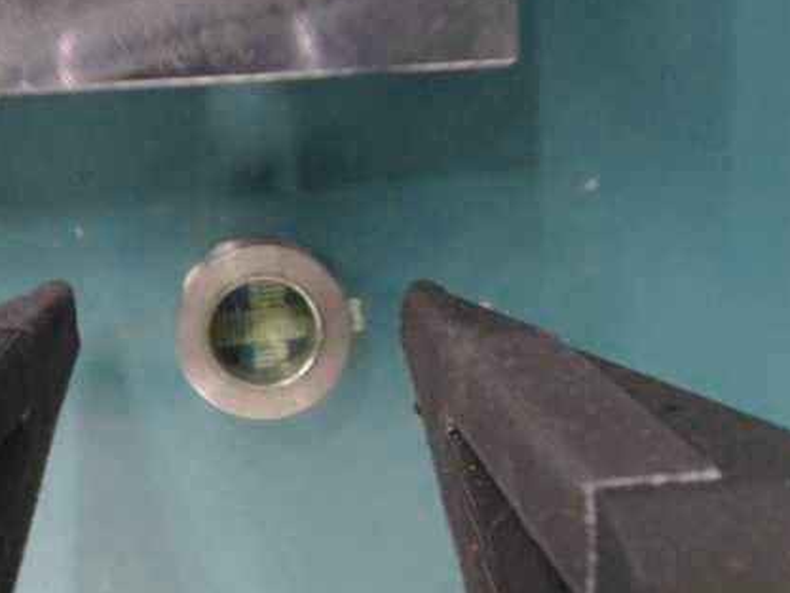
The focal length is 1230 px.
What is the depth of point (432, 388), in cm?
15.0
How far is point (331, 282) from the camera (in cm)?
17.5
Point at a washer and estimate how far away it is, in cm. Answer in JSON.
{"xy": [238, 268], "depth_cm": 17.3}
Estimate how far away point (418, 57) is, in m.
0.152
